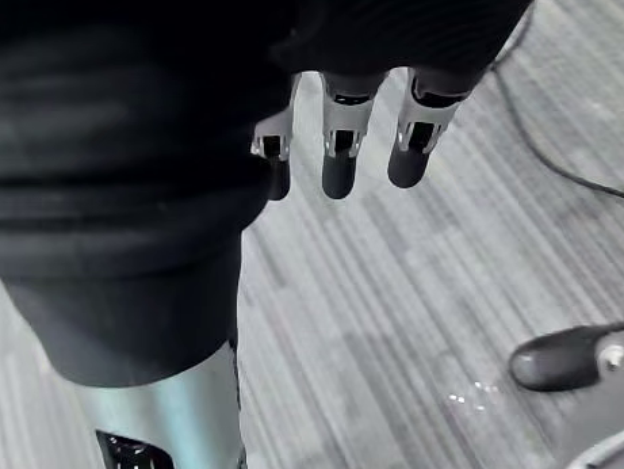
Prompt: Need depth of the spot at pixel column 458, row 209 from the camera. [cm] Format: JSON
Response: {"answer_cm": 62.4}

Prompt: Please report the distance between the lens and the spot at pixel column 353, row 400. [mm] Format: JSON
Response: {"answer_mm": 597}

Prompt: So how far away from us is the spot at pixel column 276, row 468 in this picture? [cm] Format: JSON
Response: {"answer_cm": 61.7}

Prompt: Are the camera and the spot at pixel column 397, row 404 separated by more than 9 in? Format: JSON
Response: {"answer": true}

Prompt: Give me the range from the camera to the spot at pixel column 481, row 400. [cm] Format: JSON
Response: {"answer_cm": 53.5}

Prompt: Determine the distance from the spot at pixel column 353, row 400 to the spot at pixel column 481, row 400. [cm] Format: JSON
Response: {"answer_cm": 17.4}

